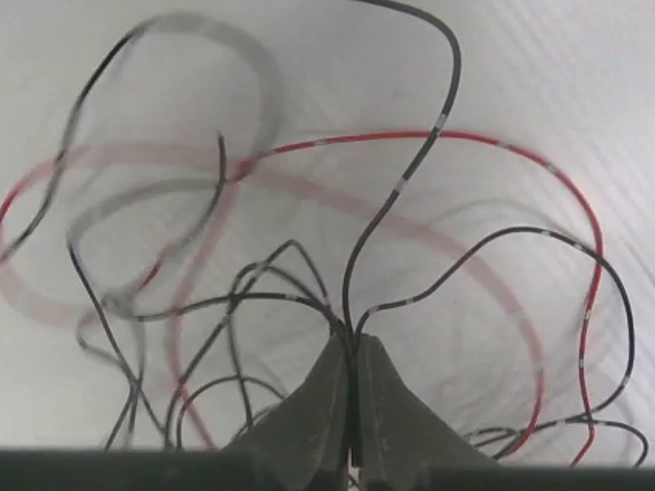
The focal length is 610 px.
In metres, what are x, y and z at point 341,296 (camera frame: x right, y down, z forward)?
(0.005, 0.016, 0.190)

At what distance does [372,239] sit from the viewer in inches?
7.15

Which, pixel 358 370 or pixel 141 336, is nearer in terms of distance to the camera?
pixel 358 370

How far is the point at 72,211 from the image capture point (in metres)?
0.194

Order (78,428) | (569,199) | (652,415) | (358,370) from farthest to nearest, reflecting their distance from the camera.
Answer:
(78,428)
(652,415)
(569,199)
(358,370)

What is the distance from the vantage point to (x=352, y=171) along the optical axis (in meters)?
0.175

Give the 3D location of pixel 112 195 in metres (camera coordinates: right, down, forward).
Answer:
(-0.066, -0.015, 0.190)

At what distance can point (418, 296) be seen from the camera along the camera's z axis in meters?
0.186

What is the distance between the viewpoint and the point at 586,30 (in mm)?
153

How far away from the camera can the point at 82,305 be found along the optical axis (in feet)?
0.675

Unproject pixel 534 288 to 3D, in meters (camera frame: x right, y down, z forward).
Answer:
(0.063, 0.013, 0.180)

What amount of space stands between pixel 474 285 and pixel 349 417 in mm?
97

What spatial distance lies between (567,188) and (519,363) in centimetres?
5.8

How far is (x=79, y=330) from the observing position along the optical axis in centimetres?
21.0

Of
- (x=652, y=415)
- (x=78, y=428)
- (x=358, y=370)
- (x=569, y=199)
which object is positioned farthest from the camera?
(x=78, y=428)

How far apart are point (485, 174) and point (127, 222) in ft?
0.360

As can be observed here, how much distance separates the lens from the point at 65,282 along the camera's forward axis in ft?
0.668

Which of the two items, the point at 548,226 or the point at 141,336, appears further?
the point at 141,336

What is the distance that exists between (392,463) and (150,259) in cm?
14.0

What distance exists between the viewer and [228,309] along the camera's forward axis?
7.79 inches

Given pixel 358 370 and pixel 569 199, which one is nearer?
pixel 358 370

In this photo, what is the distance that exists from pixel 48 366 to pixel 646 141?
0.678ft
